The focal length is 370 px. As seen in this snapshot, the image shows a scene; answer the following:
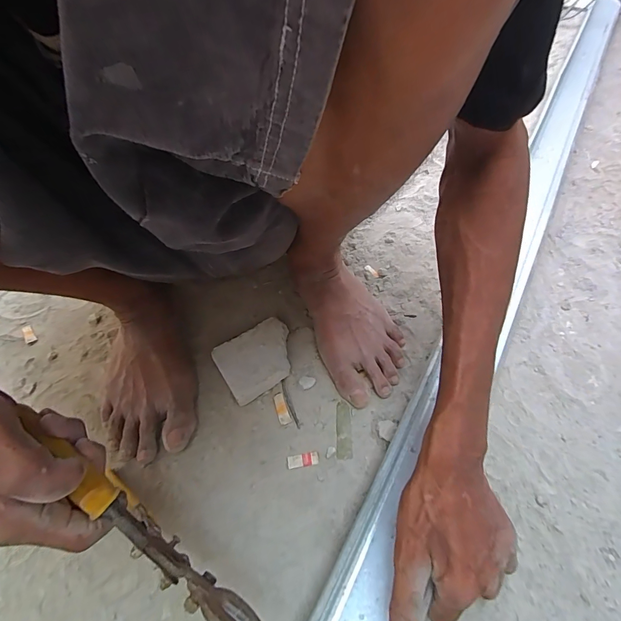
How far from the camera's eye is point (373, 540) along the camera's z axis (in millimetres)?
336

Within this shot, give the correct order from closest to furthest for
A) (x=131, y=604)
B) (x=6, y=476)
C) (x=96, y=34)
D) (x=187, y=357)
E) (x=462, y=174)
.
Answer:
1. (x=96, y=34)
2. (x=6, y=476)
3. (x=462, y=174)
4. (x=131, y=604)
5. (x=187, y=357)

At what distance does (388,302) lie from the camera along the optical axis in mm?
483

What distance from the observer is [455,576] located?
26.0cm

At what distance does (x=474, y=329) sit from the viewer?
283 mm

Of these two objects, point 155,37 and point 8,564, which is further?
point 8,564

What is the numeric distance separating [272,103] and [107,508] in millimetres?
277

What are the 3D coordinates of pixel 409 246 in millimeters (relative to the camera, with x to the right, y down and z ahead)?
(148, -94, 534)

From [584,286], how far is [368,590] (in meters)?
0.435

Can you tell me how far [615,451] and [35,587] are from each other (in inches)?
21.58

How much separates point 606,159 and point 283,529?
29.73 inches

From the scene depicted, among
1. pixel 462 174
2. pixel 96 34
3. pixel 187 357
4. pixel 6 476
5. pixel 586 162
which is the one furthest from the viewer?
pixel 586 162

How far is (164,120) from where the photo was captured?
0.496 ft

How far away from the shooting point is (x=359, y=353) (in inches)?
16.50

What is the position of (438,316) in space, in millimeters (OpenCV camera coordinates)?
(164, 7, 461)

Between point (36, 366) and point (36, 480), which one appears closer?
point (36, 480)

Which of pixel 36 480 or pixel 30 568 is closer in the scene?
pixel 36 480

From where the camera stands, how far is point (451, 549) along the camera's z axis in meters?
0.264

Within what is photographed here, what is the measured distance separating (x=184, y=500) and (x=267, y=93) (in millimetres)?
371

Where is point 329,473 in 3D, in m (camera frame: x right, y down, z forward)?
(0.021, 0.160, 0.377)

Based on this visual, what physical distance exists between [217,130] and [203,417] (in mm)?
332

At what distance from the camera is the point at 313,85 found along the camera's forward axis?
12.9cm

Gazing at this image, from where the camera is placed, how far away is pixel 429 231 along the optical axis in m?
0.551
